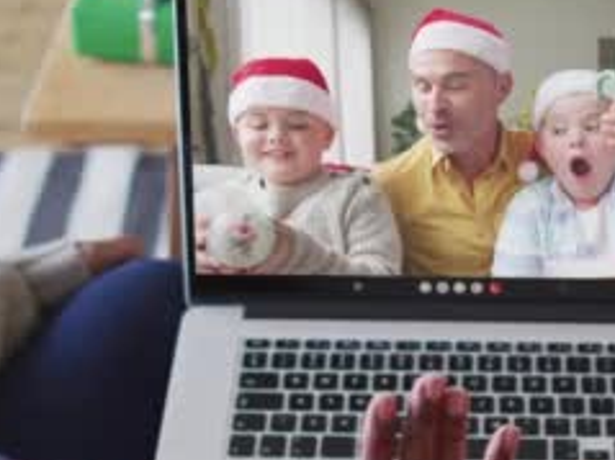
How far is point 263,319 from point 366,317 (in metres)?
0.07

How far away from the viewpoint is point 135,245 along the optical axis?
1424mm

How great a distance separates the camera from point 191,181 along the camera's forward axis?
1248 mm

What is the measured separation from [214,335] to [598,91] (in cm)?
31

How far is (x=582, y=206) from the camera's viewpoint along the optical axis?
1.23 m

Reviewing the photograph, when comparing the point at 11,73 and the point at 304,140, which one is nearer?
the point at 304,140

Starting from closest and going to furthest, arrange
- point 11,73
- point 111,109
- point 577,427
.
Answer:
point 577,427
point 111,109
point 11,73

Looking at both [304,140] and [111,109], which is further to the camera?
[111,109]

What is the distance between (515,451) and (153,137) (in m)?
0.58

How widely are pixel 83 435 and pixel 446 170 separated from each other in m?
0.30

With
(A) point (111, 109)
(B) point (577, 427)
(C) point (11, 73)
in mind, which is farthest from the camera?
(C) point (11, 73)

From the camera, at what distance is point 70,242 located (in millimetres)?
1383

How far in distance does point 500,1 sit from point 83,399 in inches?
15.2

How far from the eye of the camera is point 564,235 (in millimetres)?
1243

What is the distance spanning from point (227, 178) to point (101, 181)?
127 cm

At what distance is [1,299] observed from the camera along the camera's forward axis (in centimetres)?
127

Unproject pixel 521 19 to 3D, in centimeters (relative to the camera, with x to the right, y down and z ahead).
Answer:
(14, -14, 121)

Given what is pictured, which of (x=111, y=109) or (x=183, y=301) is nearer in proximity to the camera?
(x=183, y=301)

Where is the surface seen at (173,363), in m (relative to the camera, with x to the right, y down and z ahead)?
(-0.09, 0.09, 1.26)

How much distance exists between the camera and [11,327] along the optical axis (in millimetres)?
1282

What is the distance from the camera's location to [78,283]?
1.35 metres

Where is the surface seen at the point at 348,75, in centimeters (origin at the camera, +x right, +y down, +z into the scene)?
(3, -10, 121)

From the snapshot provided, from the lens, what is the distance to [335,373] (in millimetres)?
1237
